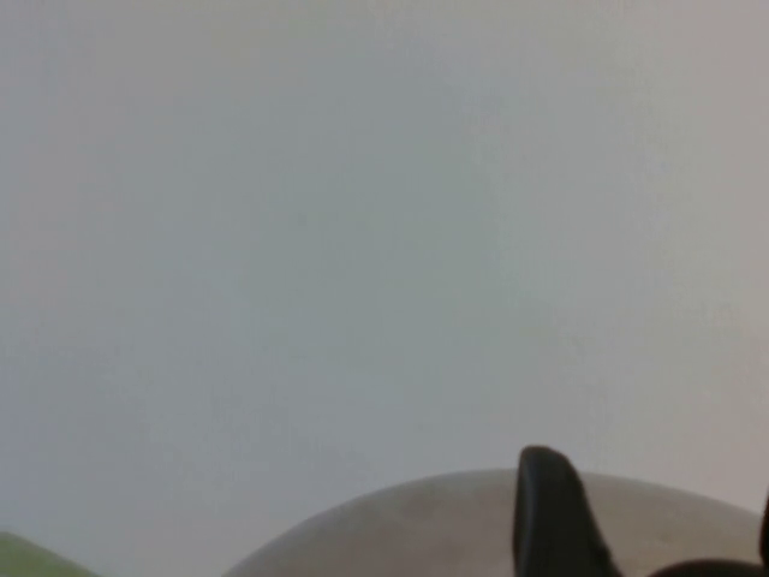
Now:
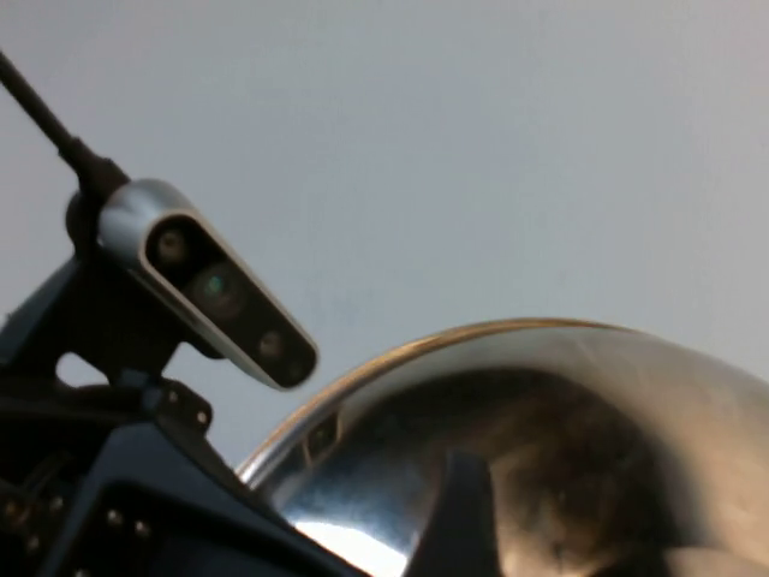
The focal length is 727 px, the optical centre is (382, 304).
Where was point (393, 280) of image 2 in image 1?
out of view
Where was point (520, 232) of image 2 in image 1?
out of view
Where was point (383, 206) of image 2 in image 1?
out of view
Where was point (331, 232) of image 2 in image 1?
out of view
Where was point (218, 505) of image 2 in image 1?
moved
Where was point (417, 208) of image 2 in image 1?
out of view
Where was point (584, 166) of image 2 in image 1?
out of view
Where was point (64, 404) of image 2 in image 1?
moved
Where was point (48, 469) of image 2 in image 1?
out of view
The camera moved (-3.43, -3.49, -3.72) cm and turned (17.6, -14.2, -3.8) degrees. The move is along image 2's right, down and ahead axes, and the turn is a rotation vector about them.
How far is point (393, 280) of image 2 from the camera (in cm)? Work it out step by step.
Match in image 1: out of view, so can't triangulate
Depth ≈ 45.7 cm
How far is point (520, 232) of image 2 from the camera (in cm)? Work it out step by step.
Match in image 1: out of view, so can't triangulate
Depth ≈ 44.4 cm
